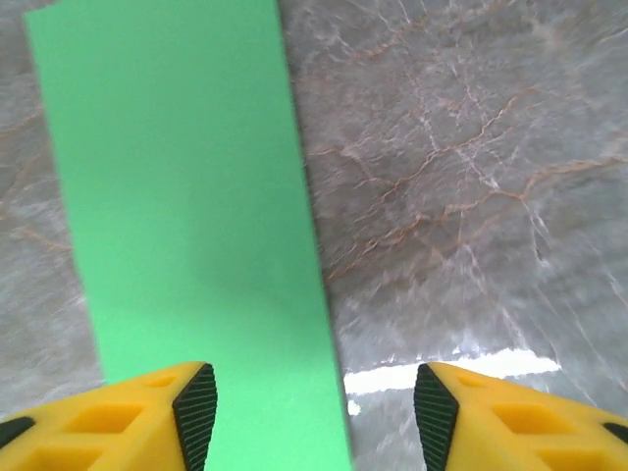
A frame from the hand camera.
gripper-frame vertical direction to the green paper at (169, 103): Up.
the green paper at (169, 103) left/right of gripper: Left.
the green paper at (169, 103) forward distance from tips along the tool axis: 7.4 cm.
